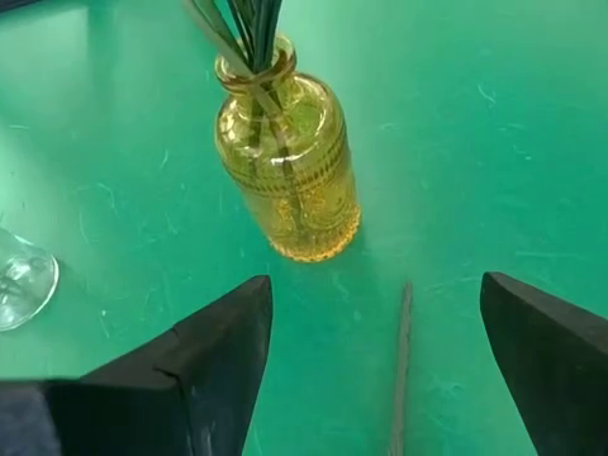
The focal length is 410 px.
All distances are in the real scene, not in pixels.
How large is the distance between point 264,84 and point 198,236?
150 millimetres

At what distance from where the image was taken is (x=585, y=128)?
0.26 meters

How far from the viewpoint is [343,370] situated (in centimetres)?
21.9

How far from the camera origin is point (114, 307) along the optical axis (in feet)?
0.89

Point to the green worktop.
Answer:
[561,151]

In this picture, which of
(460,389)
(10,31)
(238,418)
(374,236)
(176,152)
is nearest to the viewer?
(238,418)

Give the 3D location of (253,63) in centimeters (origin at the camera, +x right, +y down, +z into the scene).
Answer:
(-1.8, -6.2, 15.4)

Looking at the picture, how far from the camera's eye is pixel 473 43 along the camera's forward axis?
322mm

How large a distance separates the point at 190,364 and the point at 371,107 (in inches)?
11.03

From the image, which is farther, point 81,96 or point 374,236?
point 81,96

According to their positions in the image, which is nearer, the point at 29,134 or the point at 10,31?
the point at 29,134

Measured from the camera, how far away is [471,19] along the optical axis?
33.7cm

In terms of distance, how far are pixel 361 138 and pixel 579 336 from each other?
0.803 feet

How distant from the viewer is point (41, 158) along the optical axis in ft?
1.18

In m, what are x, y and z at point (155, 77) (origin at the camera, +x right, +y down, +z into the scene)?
(-0.137, -0.139, 0.385)

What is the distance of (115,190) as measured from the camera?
12.69 inches

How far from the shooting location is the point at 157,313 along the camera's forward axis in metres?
0.26

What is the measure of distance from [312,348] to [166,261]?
0.385ft
